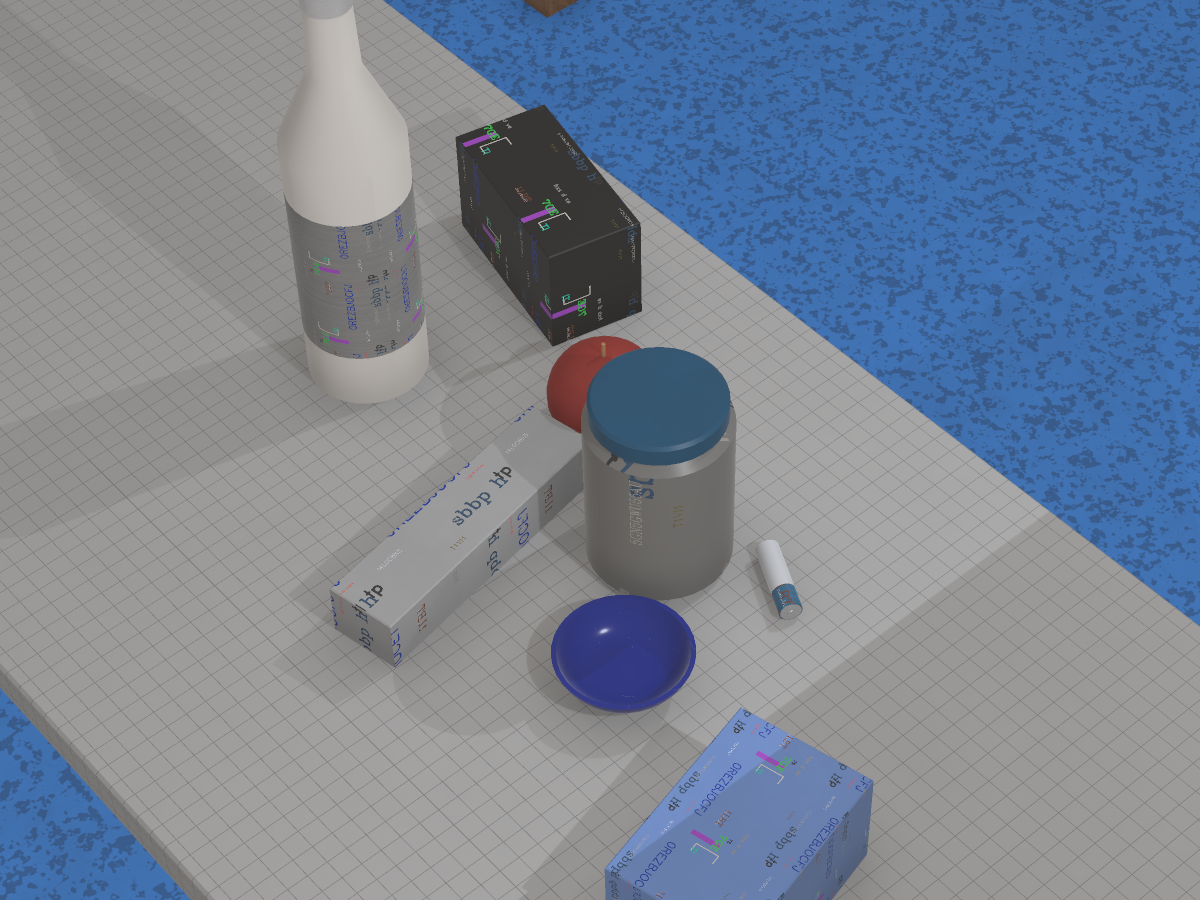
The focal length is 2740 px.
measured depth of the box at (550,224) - 1.69 m
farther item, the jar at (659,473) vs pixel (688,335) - pixel (688,335)
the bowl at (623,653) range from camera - 1.56 m
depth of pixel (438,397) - 1.70 m
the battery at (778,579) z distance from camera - 1.58 m
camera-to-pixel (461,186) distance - 1.78 m
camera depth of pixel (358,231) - 1.59 m
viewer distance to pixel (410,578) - 1.56 m
